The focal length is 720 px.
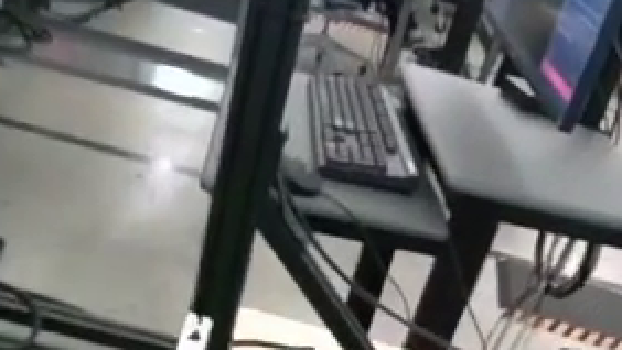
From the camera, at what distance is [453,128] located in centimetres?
124.4

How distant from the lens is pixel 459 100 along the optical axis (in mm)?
1417

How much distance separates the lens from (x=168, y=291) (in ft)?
7.774

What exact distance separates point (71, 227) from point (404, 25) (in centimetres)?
215.1

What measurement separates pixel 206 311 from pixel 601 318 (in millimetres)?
2555

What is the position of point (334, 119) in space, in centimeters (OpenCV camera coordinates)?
(4.4, -9.1, 125.1)

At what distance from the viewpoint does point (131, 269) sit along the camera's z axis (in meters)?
2.434

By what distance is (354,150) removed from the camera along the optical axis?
3.809 feet

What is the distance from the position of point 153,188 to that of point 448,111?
6.183 ft

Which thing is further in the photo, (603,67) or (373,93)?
(373,93)

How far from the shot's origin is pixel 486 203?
1030 mm

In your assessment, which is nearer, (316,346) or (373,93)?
(316,346)

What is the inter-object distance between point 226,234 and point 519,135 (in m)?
0.817

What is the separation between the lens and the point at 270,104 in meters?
0.586

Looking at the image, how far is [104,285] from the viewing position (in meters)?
2.332

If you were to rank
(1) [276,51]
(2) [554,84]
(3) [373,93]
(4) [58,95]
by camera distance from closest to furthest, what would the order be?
(1) [276,51] → (2) [554,84] → (3) [373,93] → (4) [58,95]

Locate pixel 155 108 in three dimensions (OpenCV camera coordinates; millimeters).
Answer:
(-740, -311, 3791)
